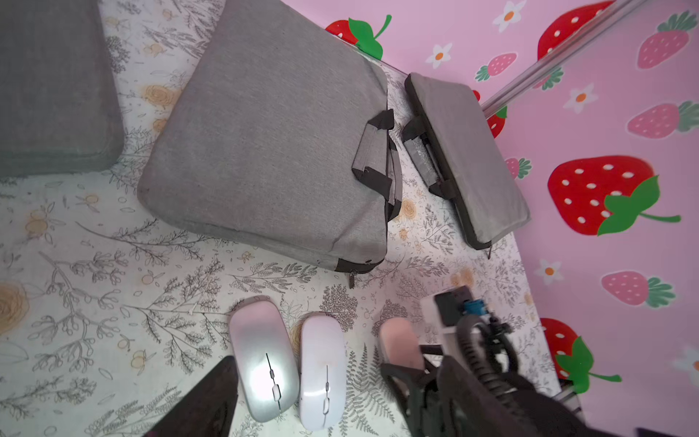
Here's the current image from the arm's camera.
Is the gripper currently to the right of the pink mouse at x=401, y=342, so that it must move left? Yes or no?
No
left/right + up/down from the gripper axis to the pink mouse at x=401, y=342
Right 7.9 centimeters, down 19.0 centimeters
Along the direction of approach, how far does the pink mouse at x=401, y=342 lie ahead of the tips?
Roughly 16.1 centimeters
